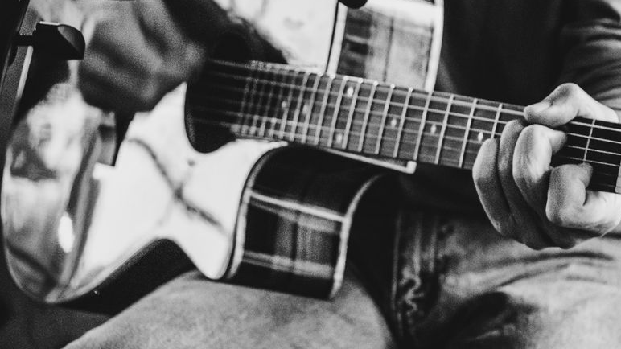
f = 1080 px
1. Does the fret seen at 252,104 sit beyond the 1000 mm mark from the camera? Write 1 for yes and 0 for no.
0
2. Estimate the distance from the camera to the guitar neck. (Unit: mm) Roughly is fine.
Estimated at 796 mm.
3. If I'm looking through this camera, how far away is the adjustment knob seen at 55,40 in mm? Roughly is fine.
706 mm.
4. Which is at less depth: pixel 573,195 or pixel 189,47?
Pixel 573,195.
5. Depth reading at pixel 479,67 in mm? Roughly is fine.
917 mm from the camera.
